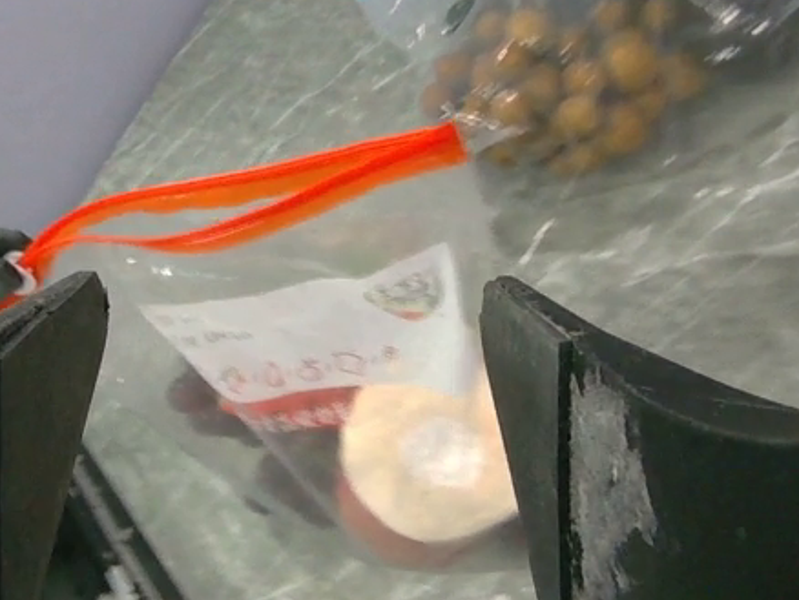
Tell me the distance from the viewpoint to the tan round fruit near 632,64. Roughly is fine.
~36 centimetres
